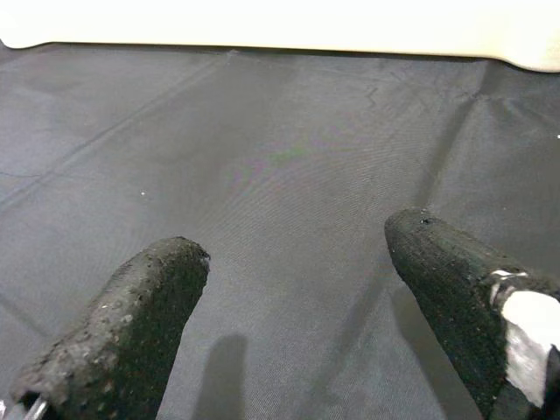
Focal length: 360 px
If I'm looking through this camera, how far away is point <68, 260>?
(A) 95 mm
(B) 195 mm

B

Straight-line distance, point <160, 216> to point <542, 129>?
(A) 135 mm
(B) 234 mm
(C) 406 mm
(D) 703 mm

B

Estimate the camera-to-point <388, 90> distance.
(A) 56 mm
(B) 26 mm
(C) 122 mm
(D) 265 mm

D

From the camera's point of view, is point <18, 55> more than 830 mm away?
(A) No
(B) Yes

A

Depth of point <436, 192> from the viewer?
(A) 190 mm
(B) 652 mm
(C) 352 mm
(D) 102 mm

A

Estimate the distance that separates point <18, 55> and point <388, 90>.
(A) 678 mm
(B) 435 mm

B

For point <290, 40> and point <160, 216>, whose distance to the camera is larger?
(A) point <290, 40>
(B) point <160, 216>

A

